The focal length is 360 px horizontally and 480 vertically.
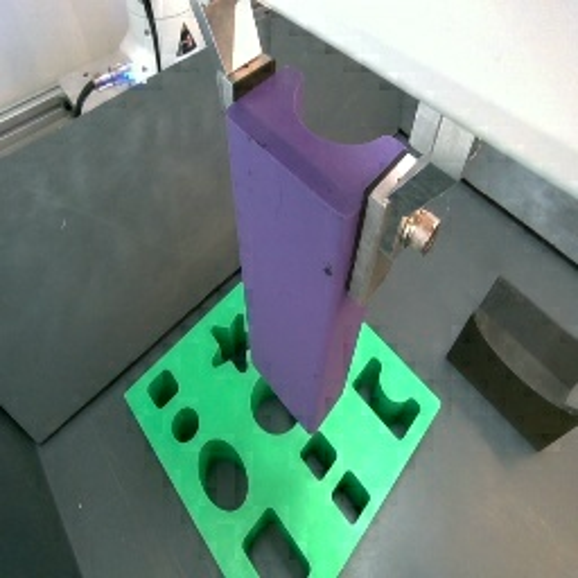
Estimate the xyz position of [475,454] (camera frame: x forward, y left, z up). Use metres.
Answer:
(0.380, -0.209, -0.133)

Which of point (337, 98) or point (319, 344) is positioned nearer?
point (319, 344)

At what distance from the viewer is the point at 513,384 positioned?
0.370 meters

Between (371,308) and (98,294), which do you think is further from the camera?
(371,308)

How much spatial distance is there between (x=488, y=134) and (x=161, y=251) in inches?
15.28

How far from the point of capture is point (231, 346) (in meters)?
0.412

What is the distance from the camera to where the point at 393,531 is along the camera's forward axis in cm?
34.6

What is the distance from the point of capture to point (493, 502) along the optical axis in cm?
35.9

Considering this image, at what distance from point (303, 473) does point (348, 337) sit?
177 mm

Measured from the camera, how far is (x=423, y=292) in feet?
1.562

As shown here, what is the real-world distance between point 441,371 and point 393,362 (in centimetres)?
9.0

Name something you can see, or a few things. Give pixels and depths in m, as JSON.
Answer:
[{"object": "green board", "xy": [168, 407], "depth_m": 0.350}]

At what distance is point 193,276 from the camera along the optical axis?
0.447 meters

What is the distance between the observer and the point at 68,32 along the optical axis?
660mm

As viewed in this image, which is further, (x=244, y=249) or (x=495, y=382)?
(x=495, y=382)

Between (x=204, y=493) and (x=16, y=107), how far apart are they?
0.661m

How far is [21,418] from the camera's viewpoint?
0.359m

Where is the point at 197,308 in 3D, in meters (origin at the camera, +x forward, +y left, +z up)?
(0.462, 0.110, -0.016)
